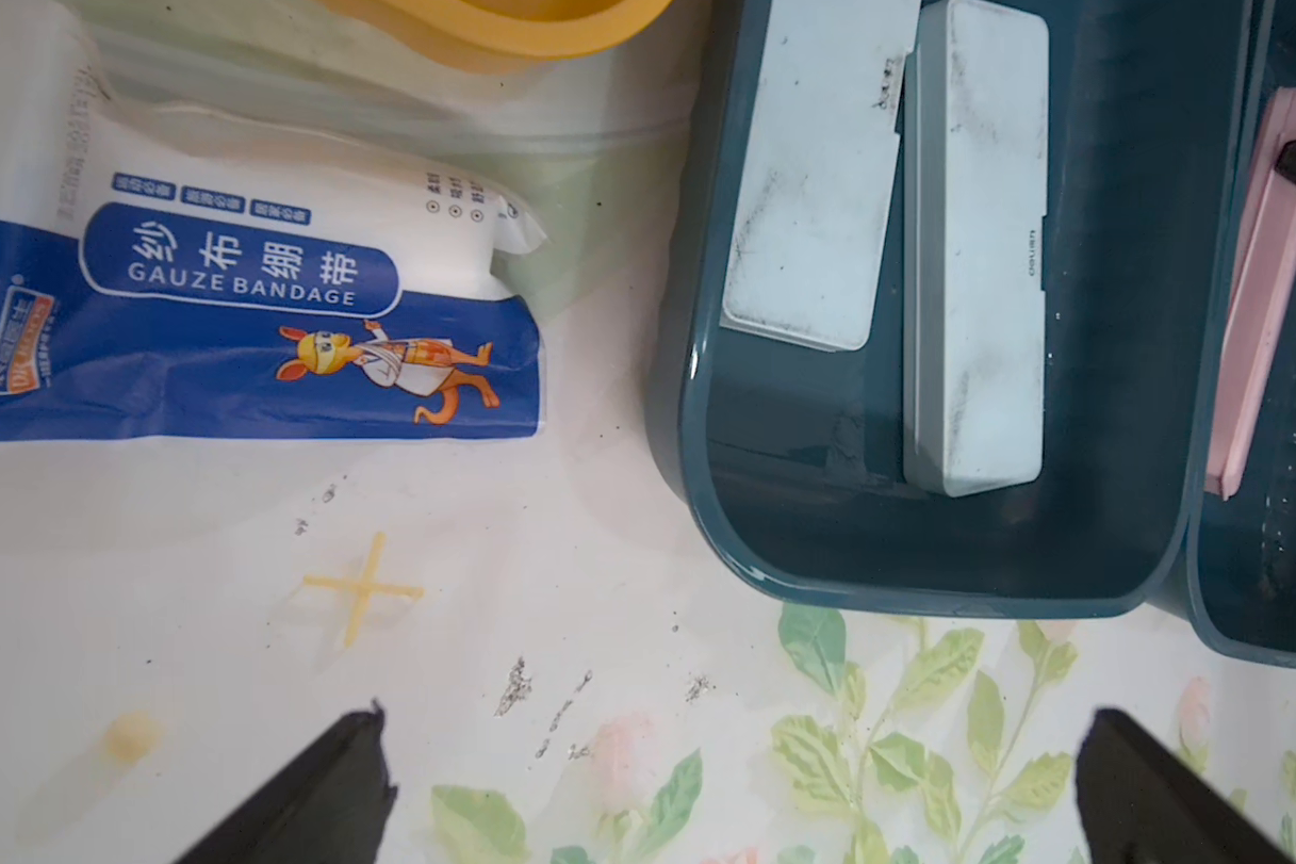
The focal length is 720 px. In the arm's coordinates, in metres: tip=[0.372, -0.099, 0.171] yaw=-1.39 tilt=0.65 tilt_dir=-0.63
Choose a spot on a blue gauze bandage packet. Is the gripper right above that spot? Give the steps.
Blue gauze bandage packet: at (178, 270)
Where the gripper would land: (507, 499)
Gap right in the picture: about -0.079 m
Gap up in the picture: about 0.065 m
Picture right, in the arm's axes = (cos(yaw), sin(yaw)) = (cos(-1.39), sin(-1.39)) = (0.180, -0.984)
Picture up, in the arm's axes = (-sin(yaw), cos(yaw)) = (0.984, 0.180)
Move = gap right * picture right + gap up * picture up = -0.079 * (0.180, -0.984) + 0.065 * (0.984, 0.180) = (0.050, 0.089) m
New position = tip + move = (0.372, -0.099) + (0.050, 0.089) = (0.422, -0.010) m
Length of the move = sqrt(0.050^2 + 0.089^2) = 0.102 m
Lined up (within 0.02 m)? 0.102 >= 0.02, so no
